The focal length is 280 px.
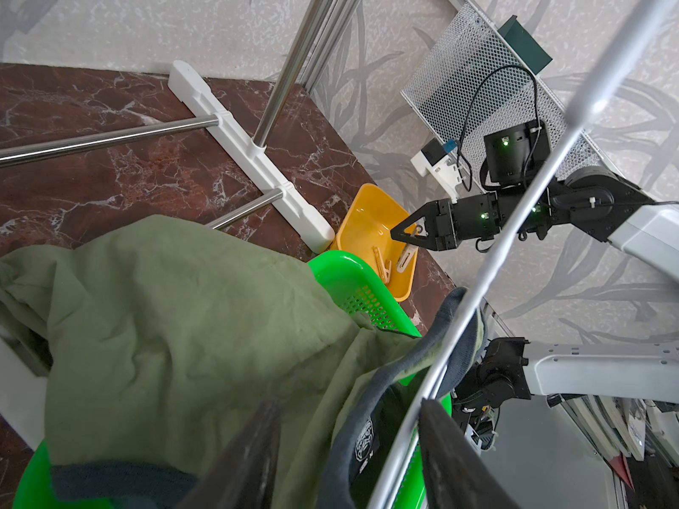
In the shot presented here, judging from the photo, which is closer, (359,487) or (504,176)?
(359,487)

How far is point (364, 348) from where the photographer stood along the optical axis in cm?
27.4

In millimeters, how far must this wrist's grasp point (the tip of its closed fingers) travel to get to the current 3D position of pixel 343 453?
26

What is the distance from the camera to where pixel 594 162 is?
0.500m

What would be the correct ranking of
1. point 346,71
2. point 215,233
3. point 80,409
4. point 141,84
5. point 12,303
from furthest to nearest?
point 346,71
point 141,84
point 215,233
point 12,303
point 80,409

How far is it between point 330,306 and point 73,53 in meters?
0.524

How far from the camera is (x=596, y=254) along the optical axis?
1.934 ft

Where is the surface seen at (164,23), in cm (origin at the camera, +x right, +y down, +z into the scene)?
(-29.4, -36.7, 49.4)

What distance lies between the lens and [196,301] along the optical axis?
0.851 feet

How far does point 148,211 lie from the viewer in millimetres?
390

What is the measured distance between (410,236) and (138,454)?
376mm

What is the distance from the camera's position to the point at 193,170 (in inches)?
18.10

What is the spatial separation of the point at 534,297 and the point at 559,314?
0.064 metres

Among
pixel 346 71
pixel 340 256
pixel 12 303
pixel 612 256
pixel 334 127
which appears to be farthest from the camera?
pixel 334 127

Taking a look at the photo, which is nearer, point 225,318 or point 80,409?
point 80,409

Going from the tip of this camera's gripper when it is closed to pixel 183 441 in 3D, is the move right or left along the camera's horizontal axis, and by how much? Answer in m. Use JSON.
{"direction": "left", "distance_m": 0.116}

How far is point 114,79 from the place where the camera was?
0.460m

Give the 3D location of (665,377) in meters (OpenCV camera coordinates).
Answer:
(0.396, 0.139, 0.329)

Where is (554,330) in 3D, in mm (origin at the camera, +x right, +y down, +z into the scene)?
(542, 179, 694)

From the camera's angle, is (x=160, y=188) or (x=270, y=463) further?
(x=160, y=188)

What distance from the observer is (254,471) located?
0.222 ft

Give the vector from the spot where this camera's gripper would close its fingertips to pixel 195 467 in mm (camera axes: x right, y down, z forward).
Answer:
(-106, 92, 113)

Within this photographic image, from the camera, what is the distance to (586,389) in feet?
1.258

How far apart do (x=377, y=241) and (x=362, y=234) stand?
0.130 ft

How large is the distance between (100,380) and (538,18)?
793 millimetres

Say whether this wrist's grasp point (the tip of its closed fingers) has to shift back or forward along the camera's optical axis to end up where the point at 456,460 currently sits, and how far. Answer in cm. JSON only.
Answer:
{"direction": "back", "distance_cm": 2.9}

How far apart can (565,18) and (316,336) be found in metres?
0.677
